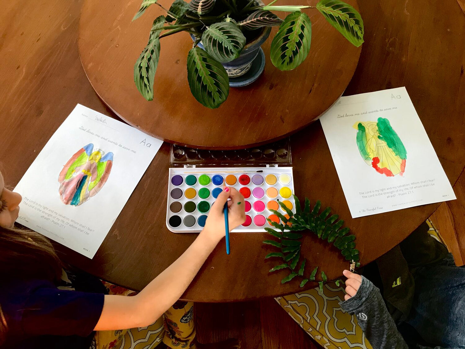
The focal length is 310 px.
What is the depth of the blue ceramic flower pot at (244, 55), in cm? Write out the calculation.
Edges: (270, 27), (229, 77)
Physical size: about 14.8 cm
Size in the image = sqrt((270 - 229)^2 + (77 - 27)^2) = 65 px
Depth = focal length * physical size / size in the image = 310 * 14.8 / 65 = 70.6 cm
